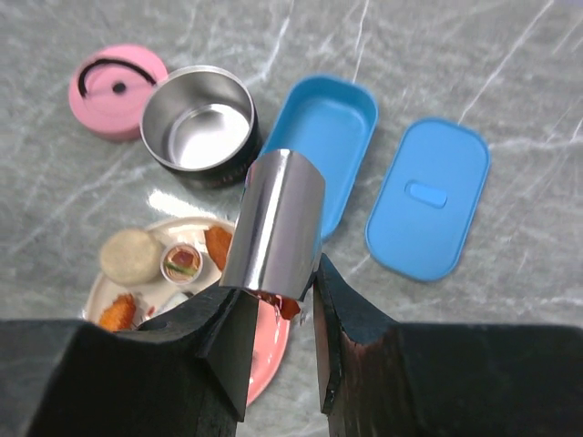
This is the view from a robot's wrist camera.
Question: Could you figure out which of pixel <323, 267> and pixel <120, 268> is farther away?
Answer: Between pixel <323, 267> and pixel <120, 268>, the object deeper in the scene is pixel <120, 268>.

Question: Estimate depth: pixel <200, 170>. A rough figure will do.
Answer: Seen from the camera, pixel <200, 170> lies at a depth of 35 cm.

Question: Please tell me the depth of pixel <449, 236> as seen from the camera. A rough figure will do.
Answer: The z-distance from the camera to pixel <449, 236> is 38 cm.

